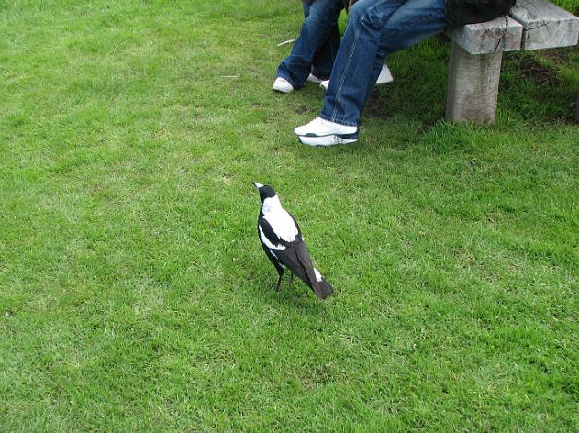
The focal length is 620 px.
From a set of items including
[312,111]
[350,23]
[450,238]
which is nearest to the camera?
[450,238]

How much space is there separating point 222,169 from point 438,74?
2.04m

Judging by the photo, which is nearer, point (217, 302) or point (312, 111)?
point (217, 302)

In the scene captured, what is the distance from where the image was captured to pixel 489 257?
3059mm

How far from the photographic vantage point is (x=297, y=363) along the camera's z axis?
2556 millimetres

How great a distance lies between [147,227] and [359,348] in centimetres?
145

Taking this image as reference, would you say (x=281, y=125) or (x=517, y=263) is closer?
(x=517, y=263)

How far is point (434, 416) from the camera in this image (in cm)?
229

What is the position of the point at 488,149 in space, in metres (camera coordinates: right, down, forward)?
(1.25, -0.42, 3.87)

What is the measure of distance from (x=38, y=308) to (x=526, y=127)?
10.4ft

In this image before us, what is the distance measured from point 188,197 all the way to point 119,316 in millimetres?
1033

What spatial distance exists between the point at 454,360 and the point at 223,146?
2293 millimetres

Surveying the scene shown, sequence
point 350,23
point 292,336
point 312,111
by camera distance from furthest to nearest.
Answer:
point 312,111 > point 350,23 > point 292,336

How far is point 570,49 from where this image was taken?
5061 millimetres

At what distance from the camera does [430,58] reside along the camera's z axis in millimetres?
5199

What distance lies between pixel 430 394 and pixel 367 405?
0.82ft

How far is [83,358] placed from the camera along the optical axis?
2.63m

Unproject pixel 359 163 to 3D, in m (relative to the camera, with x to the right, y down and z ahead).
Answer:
(0.44, -0.33, 3.89)

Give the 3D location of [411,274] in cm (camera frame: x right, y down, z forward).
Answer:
(59, 28, 299)

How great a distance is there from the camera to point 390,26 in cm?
390

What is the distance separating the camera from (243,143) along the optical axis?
421 cm

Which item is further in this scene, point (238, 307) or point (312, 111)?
point (312, 111)

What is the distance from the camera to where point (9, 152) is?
4.23 metres
